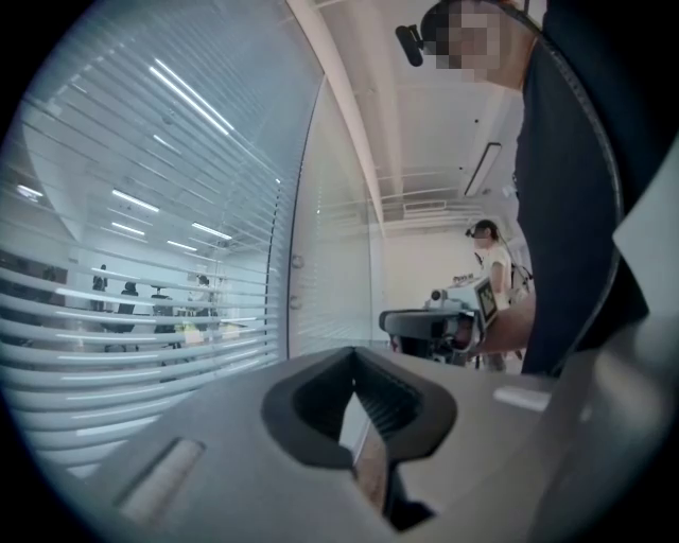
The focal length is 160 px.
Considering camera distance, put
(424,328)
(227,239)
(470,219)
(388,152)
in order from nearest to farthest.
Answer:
(424,328), (227,239), (388,152), (470,219)

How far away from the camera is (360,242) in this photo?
1151mm

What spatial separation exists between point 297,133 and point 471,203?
12.635ft

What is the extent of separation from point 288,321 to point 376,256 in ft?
5.11

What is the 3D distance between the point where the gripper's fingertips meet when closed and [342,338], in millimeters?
594

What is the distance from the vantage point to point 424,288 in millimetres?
3093

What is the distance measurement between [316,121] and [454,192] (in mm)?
3444

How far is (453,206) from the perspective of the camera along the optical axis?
2.87m

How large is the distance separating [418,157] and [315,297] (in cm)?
289.2

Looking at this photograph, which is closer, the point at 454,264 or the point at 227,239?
the point at 227,239

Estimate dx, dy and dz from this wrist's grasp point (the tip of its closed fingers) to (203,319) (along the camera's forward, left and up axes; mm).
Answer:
(78, 218, -25)

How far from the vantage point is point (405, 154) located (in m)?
2.17

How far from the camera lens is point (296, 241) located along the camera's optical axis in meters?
0.40

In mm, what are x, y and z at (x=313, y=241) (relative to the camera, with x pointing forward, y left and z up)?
(495, 94, 84)

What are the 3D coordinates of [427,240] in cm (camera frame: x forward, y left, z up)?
(334.1, -188.1, 62.2)

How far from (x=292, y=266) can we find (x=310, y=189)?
0.28m

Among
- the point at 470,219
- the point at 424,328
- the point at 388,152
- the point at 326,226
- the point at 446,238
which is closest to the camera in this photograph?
the point at 424,328

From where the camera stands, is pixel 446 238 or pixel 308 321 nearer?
pixel 308 321

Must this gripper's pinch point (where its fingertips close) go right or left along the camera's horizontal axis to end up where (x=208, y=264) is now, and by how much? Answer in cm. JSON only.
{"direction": "left", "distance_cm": 21.8}

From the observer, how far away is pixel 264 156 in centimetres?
31.8

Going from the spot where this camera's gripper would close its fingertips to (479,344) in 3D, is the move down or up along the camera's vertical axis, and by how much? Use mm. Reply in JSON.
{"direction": "down", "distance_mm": 56}

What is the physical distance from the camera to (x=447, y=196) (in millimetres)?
2953

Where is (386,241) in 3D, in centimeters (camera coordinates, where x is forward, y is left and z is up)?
(359.9, -100.0, 61.5)

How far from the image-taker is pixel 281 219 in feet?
1.22

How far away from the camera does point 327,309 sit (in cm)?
54.1

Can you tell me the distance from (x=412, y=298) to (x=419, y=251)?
3.414ft
